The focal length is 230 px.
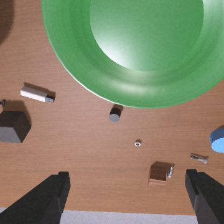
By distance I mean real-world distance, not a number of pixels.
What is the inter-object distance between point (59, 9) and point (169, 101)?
0.582 feet

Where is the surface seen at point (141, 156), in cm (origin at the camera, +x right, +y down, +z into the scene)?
(5.7, 8.5, 44.4)

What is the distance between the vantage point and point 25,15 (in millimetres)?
297

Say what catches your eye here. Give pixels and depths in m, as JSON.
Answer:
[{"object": "bolt", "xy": [203, 160], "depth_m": 0.411}, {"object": "plug", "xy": [36, 94], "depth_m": 0.368}, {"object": "plate", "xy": [149, 46], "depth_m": 0.290}, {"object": "block", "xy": [11, 126], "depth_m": 0.388}, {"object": "cap", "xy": [114, 114], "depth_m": 0.363}, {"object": "nut", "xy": [137, 143], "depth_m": 0.421}]

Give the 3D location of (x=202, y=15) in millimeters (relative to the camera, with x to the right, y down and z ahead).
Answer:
(100, -107, 254)

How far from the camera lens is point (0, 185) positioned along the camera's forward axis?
0.624m

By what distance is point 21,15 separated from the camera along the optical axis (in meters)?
0.299

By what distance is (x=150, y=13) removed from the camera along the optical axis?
26.3cm

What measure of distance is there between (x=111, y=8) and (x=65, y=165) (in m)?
0.348

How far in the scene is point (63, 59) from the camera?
30.2cm

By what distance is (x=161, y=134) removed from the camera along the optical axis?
395mm

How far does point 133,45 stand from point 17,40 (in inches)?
6.19

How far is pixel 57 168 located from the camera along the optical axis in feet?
1.713

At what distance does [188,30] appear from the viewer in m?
0.268
